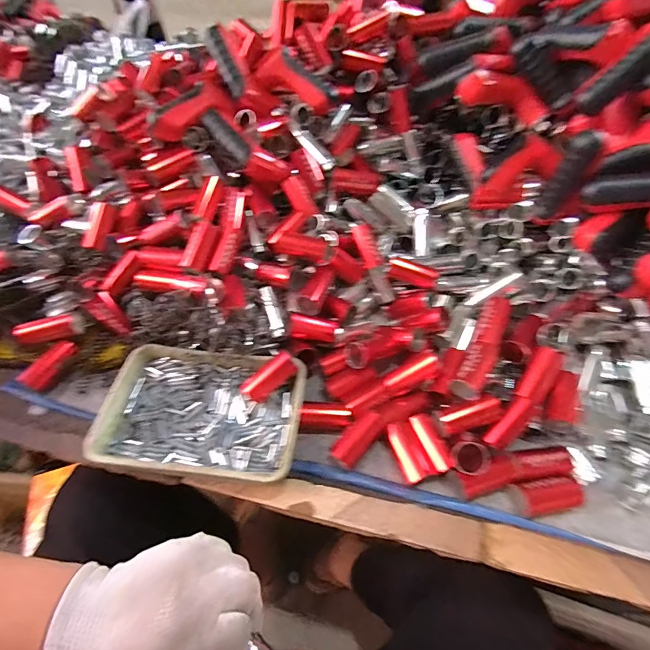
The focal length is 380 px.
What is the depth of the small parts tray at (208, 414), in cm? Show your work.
Edge pixels: (99, 408), (298, 430)
Physical size ≈ 21.8 cm
Size in the image = sqrt((298 - 99)^2 + (430 - 408)^2) = 200 px
Distance = focal length * physical size / size in the image = 380 * 21.8 / 200 = 41.4 cm
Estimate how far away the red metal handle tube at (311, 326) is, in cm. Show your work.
Edge pixels: (289, 318), (339, 329)
Physical size ≈ 6.3 cm
Size in the image = sqrt((339 - 289)^2 + (329 - 318)^2) = 51 px
Distance = focal length * physical size / size in the image = 380 * 6.3 / 51 = 46.9 cm
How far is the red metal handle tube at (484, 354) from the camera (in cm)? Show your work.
Edge pixels: (505, 297), (463, 399)
Physical size ≈ 12.0 cm
Size in the image = sqrt((505 - 463)^2 + (399 - 297)^2) = 110 px
Distance = focal length * physical size / size in the image = 380 * 12.0 / 110 = 41.5 cm
